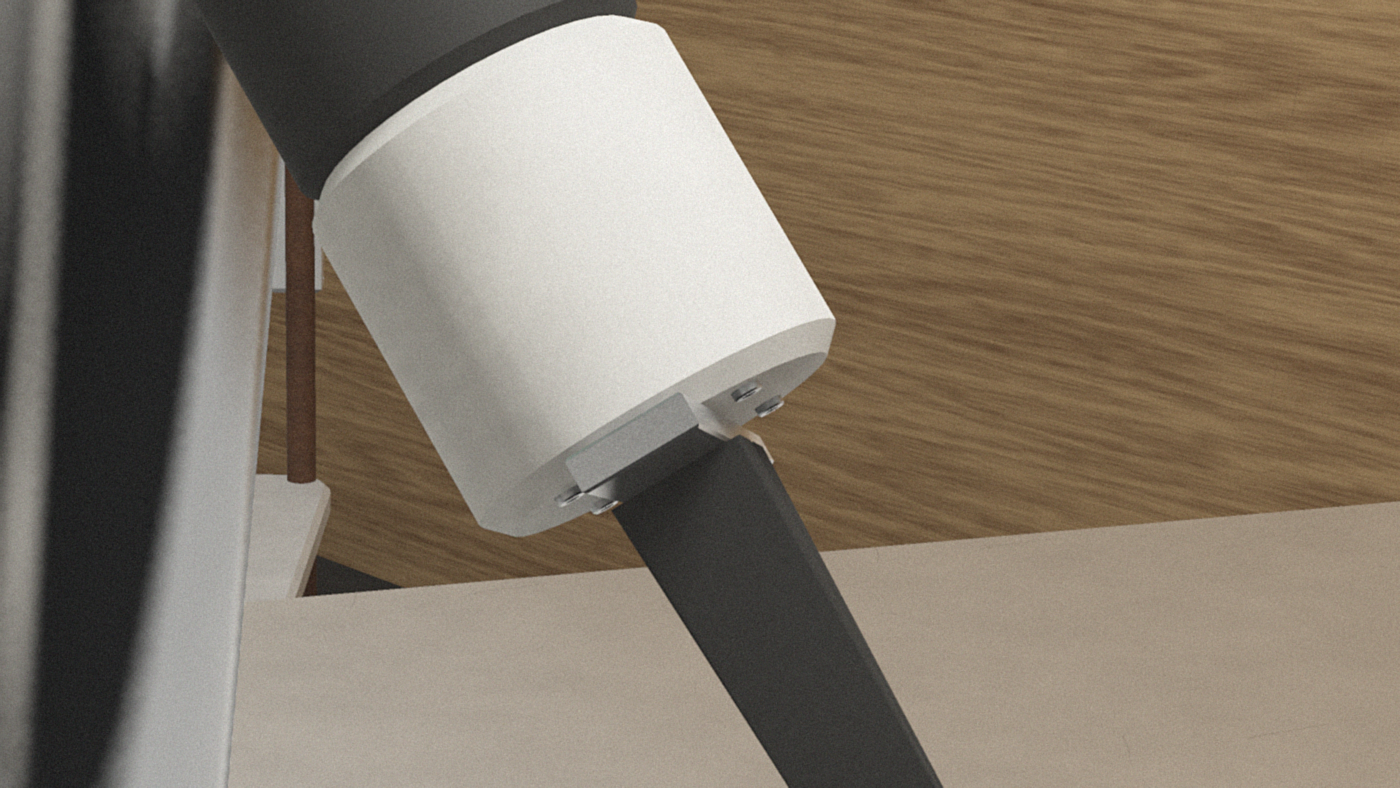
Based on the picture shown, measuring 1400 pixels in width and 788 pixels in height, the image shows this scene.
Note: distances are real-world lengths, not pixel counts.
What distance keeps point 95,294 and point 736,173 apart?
18.6 cm

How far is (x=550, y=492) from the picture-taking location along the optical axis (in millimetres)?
466

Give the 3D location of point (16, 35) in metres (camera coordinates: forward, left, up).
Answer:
(0.594, 0.133, 0.070)

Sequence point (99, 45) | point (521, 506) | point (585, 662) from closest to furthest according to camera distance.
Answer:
point (521, 506), point (99, 45), point (585, 662)

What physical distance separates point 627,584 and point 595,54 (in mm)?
1102

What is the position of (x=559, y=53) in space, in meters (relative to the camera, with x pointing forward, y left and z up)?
(0.467, 0.022, 0.052)

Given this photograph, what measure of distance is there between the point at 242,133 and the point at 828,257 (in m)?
2.805

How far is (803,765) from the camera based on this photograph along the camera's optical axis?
1.552ft

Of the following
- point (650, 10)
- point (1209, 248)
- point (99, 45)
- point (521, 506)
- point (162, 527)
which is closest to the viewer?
point (521, 506)

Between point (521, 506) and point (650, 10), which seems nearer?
point (521, 506)

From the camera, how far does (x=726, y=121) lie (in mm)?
3489

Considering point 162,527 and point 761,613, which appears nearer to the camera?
point 761,613

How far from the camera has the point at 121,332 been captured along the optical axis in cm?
62.0

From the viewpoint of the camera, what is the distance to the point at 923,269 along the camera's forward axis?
10.894 feet

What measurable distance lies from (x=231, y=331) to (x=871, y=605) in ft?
3.041

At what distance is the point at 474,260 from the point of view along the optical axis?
0.462m

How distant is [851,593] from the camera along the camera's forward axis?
1.558m

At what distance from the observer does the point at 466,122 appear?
46.3cm

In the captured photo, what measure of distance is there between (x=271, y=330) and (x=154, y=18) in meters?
3.589

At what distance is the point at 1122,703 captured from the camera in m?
1.417

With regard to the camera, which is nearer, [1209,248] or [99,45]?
[99,45]

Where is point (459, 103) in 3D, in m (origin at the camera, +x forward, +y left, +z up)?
(0.463, 0.037, 0.044)

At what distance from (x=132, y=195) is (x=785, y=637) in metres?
0.202
